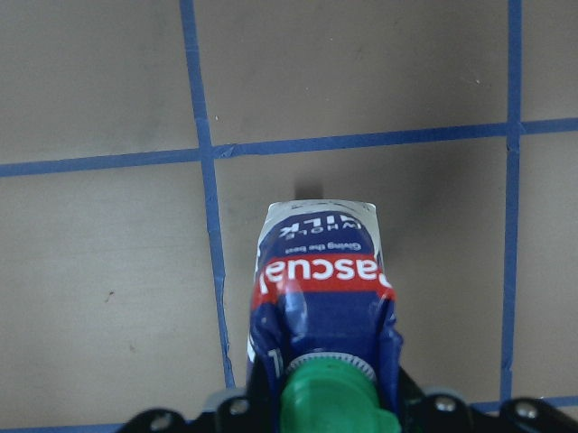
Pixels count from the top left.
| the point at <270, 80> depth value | 12.4 inches. |
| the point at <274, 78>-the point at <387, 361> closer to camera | The point at <387, 361>. |
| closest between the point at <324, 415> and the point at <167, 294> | The point at <324, 415>. |
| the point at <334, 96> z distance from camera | 12.5 inches. |
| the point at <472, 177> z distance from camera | 12.9 inches. |
